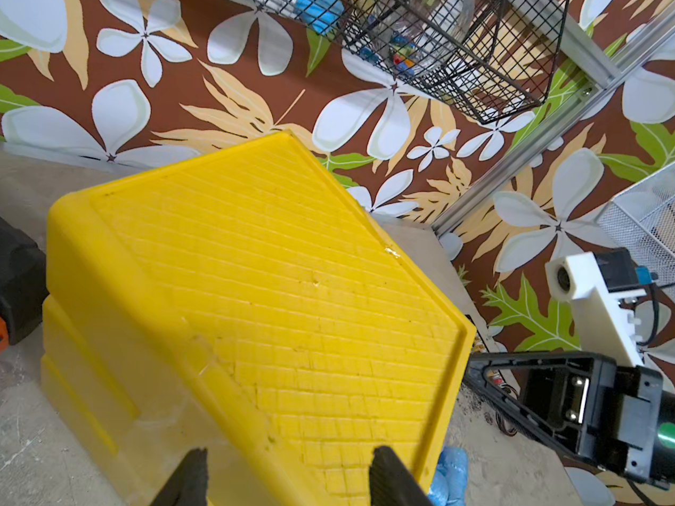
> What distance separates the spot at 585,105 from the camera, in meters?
I'd estimate 0.723 m.
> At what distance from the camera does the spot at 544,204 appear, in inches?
30.5 in.
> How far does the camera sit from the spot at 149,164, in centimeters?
Somewhere near 49.0 cm.
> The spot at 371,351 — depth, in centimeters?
Somewhere near 20.2 cm.
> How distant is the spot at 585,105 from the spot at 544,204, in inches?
Around 6.9 in, point to point.
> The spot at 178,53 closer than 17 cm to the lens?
No.
